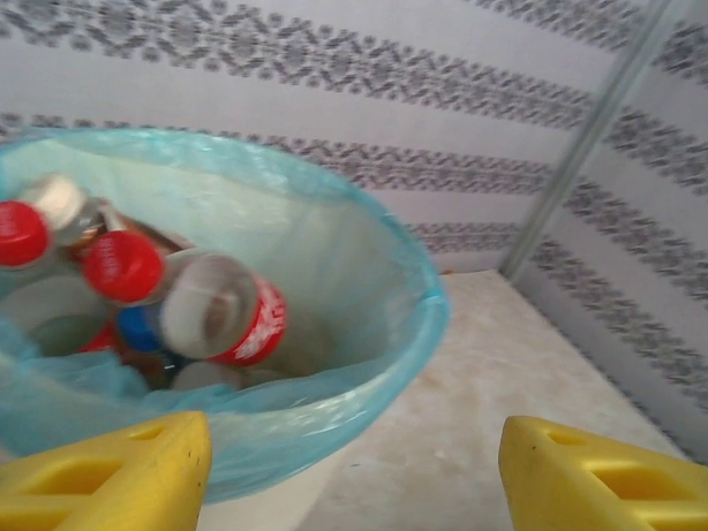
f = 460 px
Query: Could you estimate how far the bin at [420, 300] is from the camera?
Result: 26.5 centimetres
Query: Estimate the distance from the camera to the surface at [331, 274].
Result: 37.6 centimetres
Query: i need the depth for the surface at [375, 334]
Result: 30.5 centimetres
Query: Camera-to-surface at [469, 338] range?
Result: 74.4 centimetres
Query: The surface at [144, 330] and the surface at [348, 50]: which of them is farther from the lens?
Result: the surface at [348, 50]
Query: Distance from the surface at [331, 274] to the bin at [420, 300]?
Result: 12.5 centimetres
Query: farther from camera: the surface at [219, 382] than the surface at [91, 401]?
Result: yep
